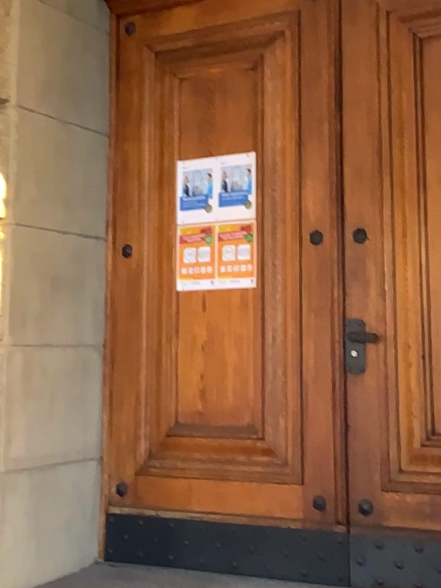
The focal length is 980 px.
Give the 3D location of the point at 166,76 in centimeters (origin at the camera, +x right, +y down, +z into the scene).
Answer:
(-26, -103, 460)

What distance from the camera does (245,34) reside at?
173 inches

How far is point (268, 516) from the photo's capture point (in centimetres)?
422

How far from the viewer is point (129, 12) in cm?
472

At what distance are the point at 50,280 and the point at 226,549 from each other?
138 cm

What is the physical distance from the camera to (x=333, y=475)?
161 inches

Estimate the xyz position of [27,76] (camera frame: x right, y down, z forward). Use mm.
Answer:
(-840, -944, 4267)

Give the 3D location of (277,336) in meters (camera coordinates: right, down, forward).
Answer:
(0.25, 0.18, 4.23)

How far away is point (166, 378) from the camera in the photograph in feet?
14.8

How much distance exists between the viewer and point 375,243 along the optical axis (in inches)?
158

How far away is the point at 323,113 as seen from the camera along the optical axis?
4.18 metres

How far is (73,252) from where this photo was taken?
4525 millimetres

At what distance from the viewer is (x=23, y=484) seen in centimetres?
419
